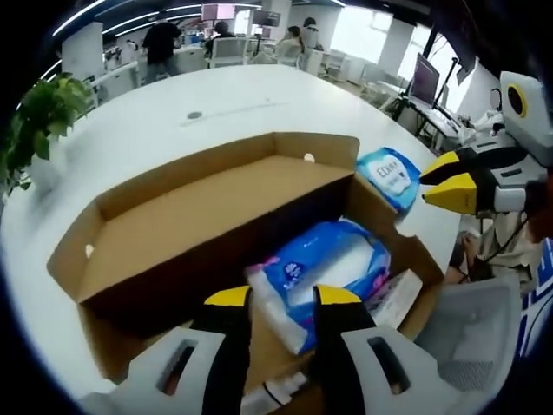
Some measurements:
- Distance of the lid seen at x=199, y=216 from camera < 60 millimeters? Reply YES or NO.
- NO.
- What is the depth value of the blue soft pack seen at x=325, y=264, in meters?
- Approx. 0.15 meters.
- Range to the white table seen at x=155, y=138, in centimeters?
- Approx. 31 centimeters.
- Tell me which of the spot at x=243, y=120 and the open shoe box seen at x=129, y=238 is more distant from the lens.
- The spot at x=243, y=120.
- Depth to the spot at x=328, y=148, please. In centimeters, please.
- Approx. 21 centimeters.
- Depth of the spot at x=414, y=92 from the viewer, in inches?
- Approx. 20 inches.
